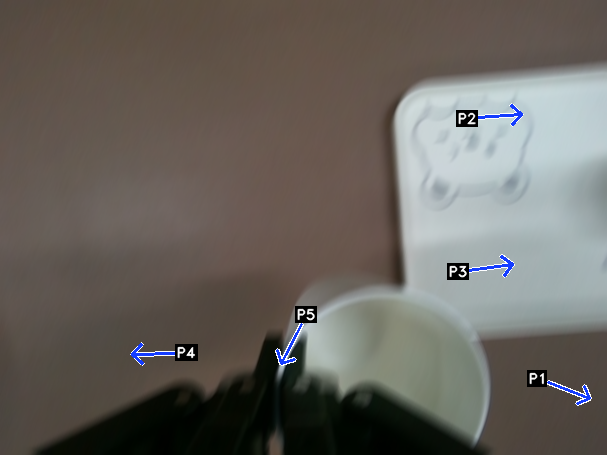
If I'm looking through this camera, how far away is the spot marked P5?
13.0 centimetres
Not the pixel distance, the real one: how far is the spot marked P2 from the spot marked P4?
41.6 centimetres
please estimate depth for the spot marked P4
34.6 centimetres
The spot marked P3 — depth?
32.6 centimetres
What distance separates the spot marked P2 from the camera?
31.8 centimetres
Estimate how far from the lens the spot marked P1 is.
33.4 centimetres
